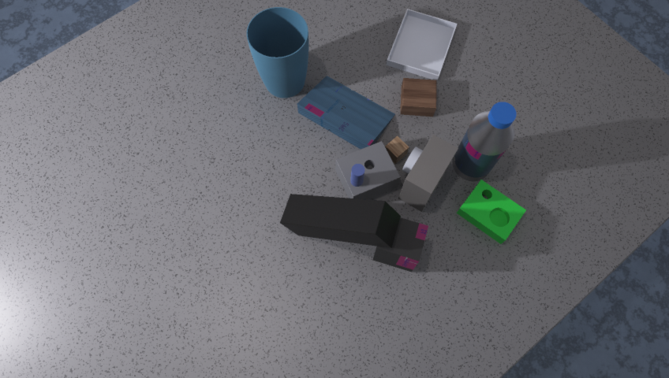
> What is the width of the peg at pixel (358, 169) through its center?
0.017 m
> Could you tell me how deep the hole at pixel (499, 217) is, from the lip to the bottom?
0.010 m
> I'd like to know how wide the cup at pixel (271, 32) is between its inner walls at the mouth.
0.080 m
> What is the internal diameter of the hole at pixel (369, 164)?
0.014 m
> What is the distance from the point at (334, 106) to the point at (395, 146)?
0.111 m
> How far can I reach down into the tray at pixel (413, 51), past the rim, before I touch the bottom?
0.012 m
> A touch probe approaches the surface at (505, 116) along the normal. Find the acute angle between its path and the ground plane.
90 degrees
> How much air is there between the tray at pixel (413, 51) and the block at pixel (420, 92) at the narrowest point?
0.017 m
